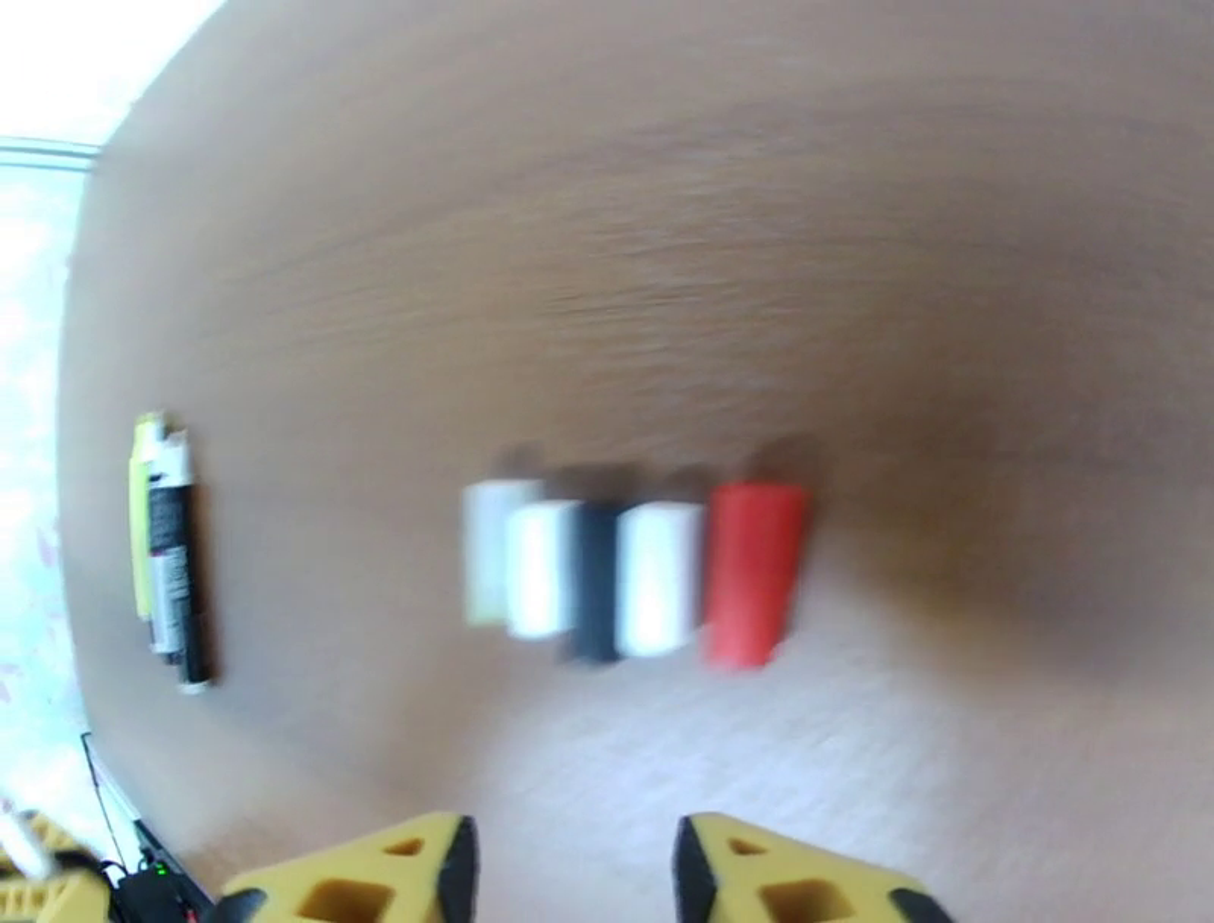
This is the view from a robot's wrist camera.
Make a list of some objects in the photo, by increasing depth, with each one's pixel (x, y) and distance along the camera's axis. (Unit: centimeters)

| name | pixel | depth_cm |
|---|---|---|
| red marker cap | [756, 529] | 12.8 |
| white marker cap | [659, 550] | 14.1 |
| black marker | [592, 635] | 15.2 |
| white marker cap | [540, 539] | 15.6 |
| black marker | [170, 494] | 27.3 |
| yellow marker | [149, 427] | 28.7 |

